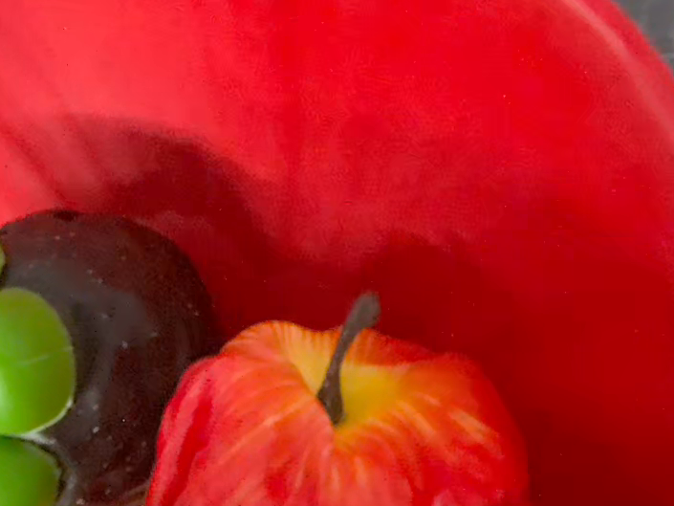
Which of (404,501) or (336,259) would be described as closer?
(404,501)

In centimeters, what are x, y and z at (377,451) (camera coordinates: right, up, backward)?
(0.5, -2.5, -8.8)

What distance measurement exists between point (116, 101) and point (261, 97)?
0.118ft

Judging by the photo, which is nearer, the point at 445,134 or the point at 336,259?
the point at 445,134

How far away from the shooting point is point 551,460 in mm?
111

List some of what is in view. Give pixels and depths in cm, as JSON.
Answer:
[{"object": "fruit bowl", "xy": [306, 26], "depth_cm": 10.0}, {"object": "mangosteen", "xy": [126, 325], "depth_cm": 11.0}, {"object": "red apple", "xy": [335, 473], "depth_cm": 8.5}]

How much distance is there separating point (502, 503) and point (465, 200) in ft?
0.147

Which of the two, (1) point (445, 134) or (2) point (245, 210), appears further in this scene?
(2) point (245, 210)

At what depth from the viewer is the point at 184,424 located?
0.308 feet

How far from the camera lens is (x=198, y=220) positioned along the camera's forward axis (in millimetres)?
148

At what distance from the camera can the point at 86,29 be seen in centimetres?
12.3

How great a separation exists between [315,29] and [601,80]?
43 millimetres

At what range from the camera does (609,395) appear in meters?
0.094

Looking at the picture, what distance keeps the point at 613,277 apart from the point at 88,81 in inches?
4.17

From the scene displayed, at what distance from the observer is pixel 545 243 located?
0.323ft

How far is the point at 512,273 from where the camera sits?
107 mm

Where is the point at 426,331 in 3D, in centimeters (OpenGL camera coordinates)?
(1.8, -1.5, -13.1)

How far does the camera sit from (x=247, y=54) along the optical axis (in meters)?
0.112
